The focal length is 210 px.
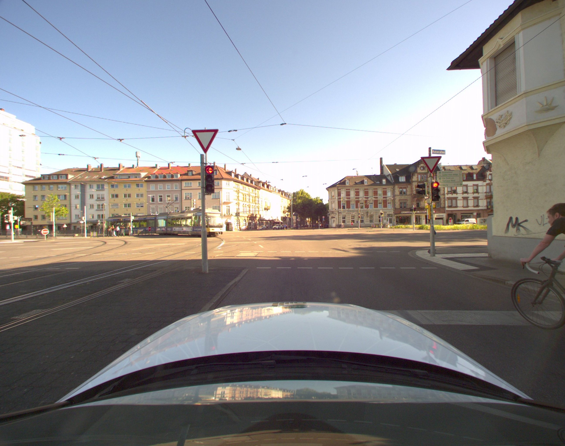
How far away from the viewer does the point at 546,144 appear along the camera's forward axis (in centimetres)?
593

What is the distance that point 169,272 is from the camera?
20.6 feet

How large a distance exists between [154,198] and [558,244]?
6886cm

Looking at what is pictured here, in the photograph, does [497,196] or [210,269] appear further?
[497,196]

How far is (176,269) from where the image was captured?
680cm

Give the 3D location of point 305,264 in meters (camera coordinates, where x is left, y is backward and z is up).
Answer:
(-0.67, -7.56, -1.52)

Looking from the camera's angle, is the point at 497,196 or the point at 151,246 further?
the point at 151,246

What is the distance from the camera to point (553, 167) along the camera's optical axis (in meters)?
5.80

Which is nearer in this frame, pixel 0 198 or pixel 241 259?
pixel 241 259

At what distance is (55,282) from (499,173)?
13.8 meters

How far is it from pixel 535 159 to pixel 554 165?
0.53m

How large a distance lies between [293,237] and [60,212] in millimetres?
51316

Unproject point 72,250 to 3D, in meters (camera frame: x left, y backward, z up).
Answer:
(13.52, -13.35, -1.82)

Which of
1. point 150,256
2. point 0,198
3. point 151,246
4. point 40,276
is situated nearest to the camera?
point 40,276

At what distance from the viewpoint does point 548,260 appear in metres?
2.99

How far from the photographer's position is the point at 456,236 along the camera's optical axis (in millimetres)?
18318

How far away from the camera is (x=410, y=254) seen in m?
9.71

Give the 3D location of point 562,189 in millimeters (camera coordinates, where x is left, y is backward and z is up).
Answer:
(-7356, -5641, 845)

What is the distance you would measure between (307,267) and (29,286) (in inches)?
283

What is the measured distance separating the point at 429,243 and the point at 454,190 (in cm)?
5683

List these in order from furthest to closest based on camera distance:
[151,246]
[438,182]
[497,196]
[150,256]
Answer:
[151,246] → [150,256] → [438,182] → [497,196]

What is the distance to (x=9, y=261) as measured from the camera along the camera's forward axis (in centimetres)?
968

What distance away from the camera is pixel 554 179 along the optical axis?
5778mm
